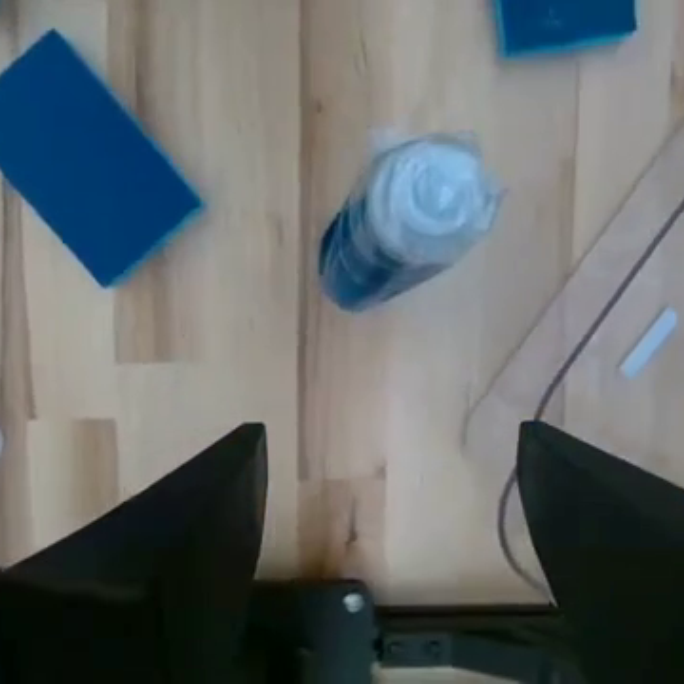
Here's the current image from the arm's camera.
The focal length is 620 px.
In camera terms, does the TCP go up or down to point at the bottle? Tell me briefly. Move up in the image.
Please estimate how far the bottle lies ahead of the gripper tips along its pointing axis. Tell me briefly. 5.2 cm ahead.
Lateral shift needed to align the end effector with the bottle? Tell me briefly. Looks like 0.5 cm to the right.
